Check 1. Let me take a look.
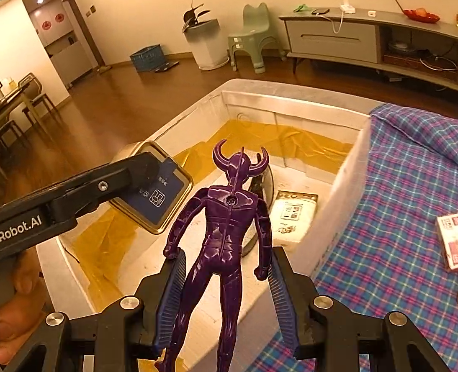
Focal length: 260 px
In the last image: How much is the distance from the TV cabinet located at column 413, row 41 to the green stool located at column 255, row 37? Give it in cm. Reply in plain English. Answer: Approximately 114 cm.
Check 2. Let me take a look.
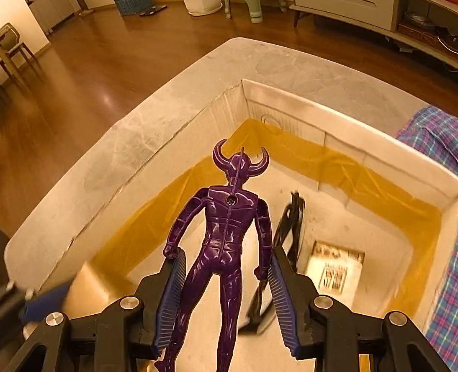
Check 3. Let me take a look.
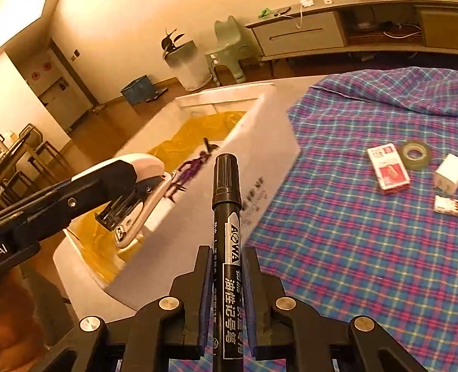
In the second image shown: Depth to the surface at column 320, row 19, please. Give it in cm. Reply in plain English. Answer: Around 145 cm.
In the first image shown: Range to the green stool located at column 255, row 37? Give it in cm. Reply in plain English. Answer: About 169 cm from the camera.
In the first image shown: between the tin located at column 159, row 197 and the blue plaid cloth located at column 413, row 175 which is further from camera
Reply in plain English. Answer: Probably the blue plaid cloth.
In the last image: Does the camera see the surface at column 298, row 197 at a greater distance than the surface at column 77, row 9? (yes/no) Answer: no
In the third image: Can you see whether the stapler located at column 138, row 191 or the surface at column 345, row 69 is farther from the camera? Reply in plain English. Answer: The surface at column 345, row 69, it's more distant.
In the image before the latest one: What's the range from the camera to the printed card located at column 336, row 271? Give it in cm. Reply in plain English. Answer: I'd say 21 cm.
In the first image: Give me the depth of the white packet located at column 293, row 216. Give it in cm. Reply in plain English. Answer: Roughly 29 cm from the viewpoint.
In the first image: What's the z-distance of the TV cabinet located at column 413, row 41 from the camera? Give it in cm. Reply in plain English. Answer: Its depth is about 110 cm.
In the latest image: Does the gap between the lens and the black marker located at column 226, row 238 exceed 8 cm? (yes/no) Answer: yes
